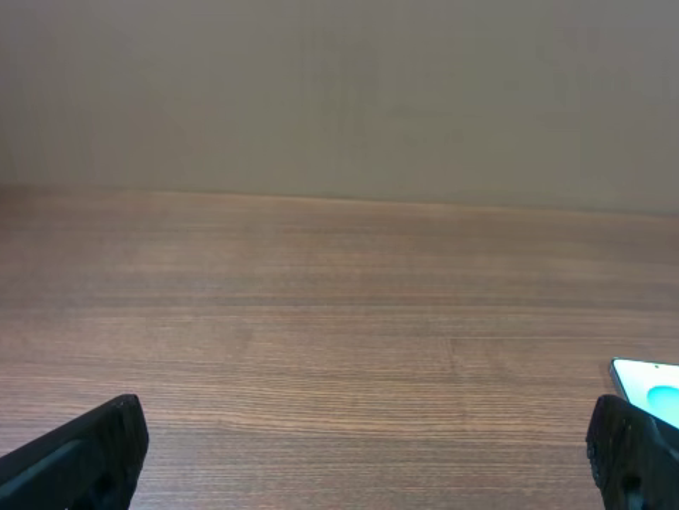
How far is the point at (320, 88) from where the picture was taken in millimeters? 567 mm
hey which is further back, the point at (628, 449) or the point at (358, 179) the point at (358, 179)
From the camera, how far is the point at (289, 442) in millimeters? 293 mm
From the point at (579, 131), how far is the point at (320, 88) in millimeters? 336 mm
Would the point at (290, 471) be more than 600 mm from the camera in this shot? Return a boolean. false
